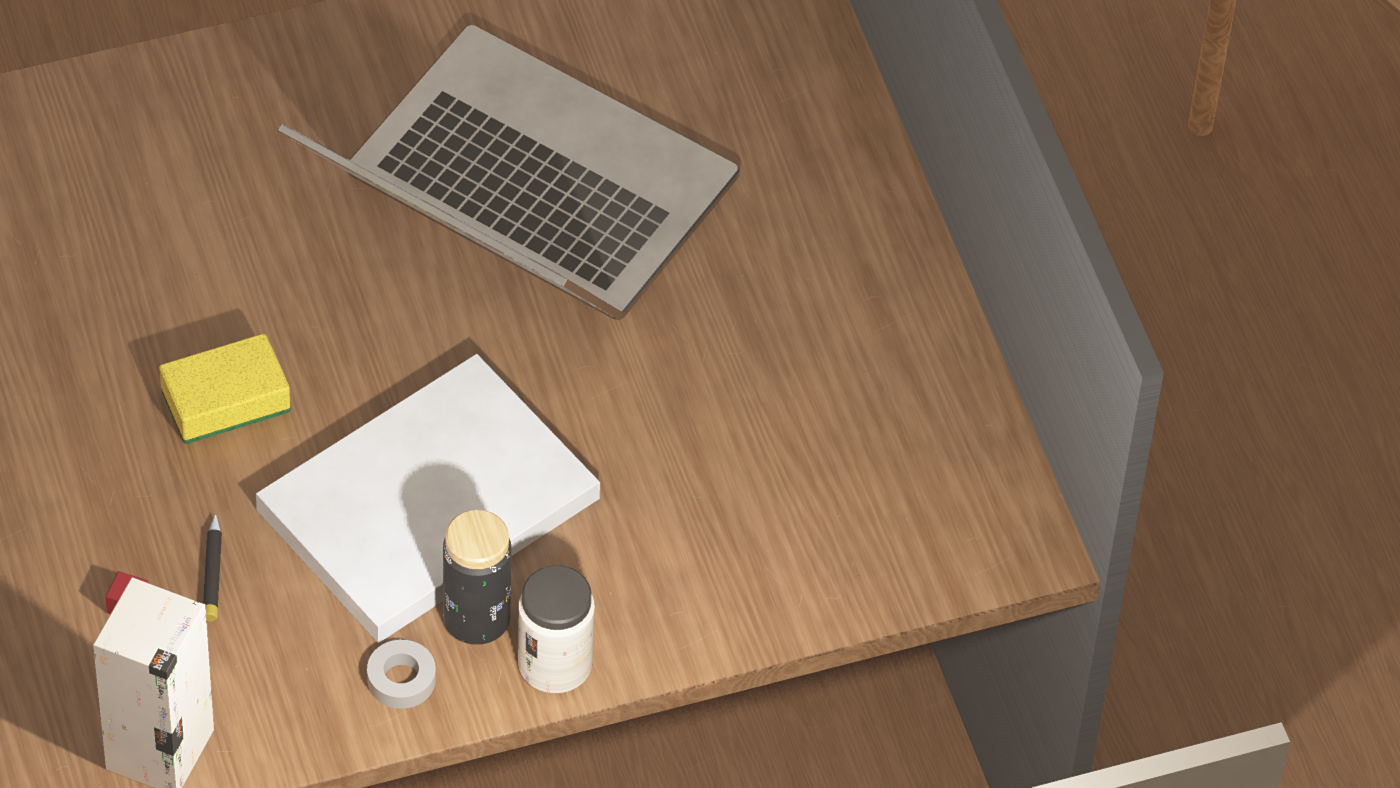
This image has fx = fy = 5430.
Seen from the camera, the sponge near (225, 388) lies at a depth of 5.03 m.
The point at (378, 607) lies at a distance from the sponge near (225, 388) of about 0.27 m.
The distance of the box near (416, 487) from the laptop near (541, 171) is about 0.40 m.
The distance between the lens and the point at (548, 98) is 5.27 m.
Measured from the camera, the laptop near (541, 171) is 5.22 m away.
